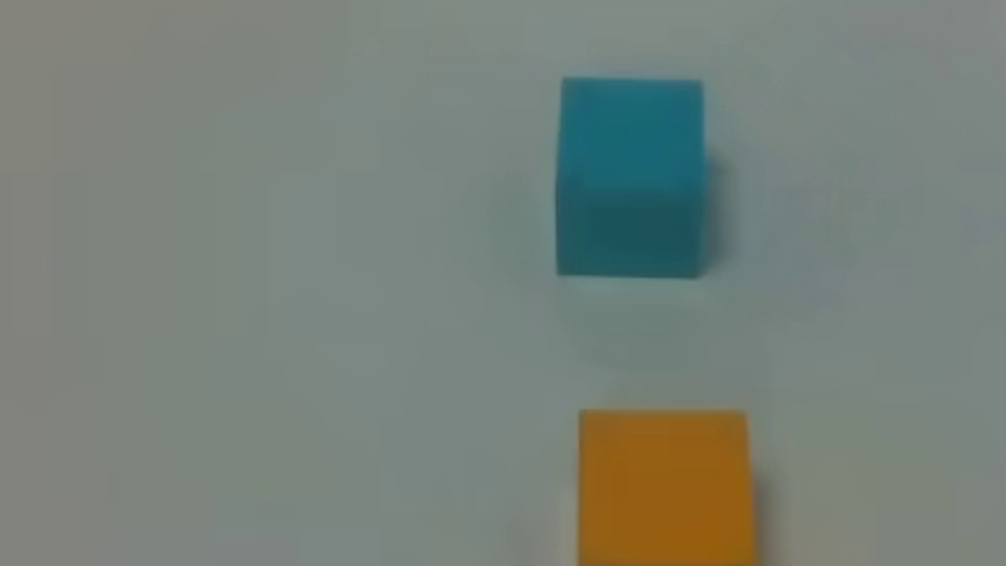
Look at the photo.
Question: In the robot's view, is the cyan-blue cube @ column 626, row 176 narrower than 20 millimeters?
Answer: No

Question: Please say which way the orange cube @ column 665, row 518 must be moved horizontally for it to be centred in this photo.
Answer: Left

Question: From the orange cube @ column 665, row 518, in which camera directions and by how much does the cyan-blue cube @ column 626, row 176 lie? Left/right, up/down, forward/back please. Report lengths in mm.
Answer: Left: 6 millimeters, up: 81 millimeters, forward: 58 millimeters

